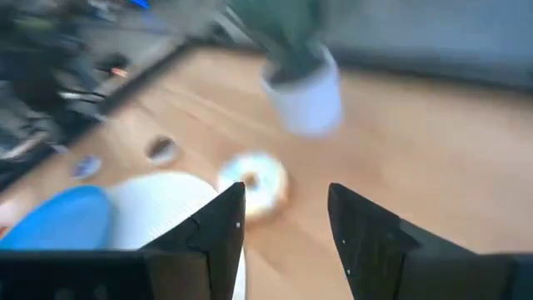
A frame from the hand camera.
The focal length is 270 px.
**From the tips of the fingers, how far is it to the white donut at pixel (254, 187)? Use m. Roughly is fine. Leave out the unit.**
0.18

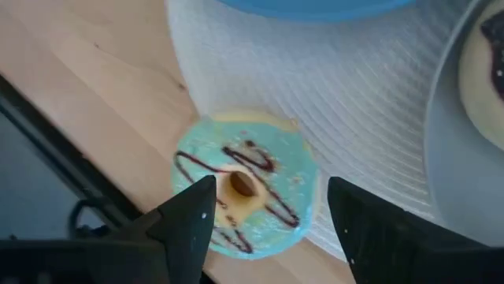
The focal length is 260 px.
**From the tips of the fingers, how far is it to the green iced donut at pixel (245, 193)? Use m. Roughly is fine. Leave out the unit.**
0.02

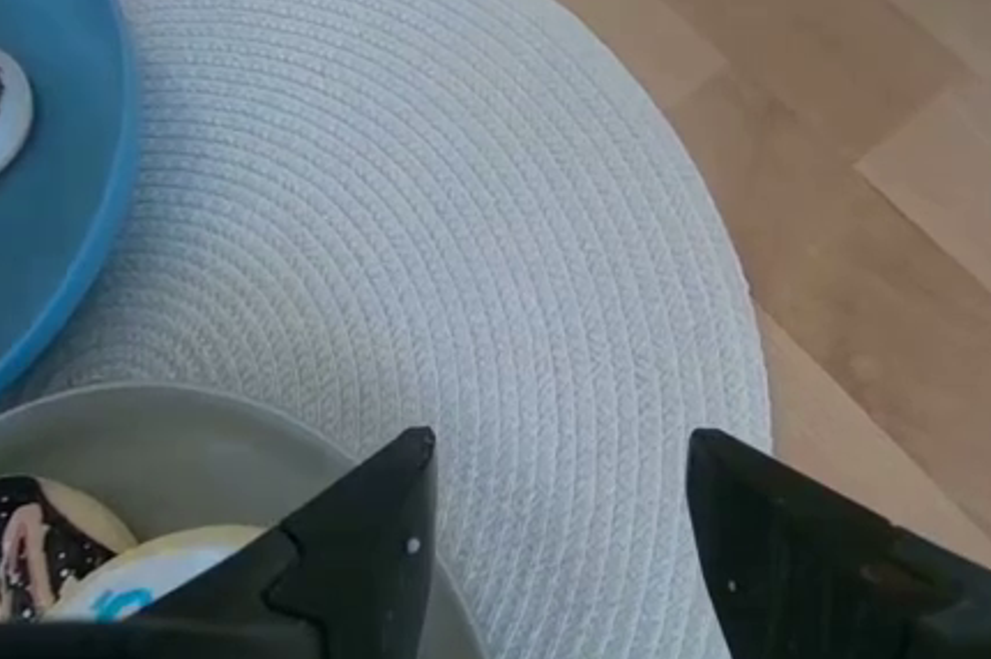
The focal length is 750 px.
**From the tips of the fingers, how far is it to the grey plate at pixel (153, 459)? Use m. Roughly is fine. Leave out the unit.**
0.14

